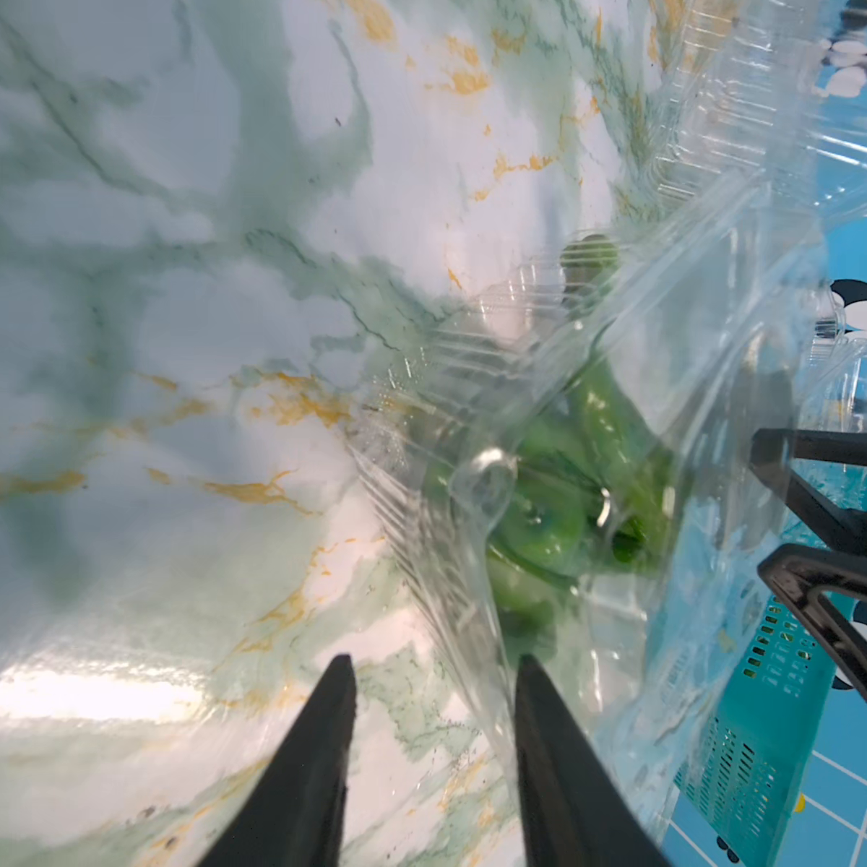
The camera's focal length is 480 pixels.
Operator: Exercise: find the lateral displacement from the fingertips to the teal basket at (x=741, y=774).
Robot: 24.9 cm right, more or less.
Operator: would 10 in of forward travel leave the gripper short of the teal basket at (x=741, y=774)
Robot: No
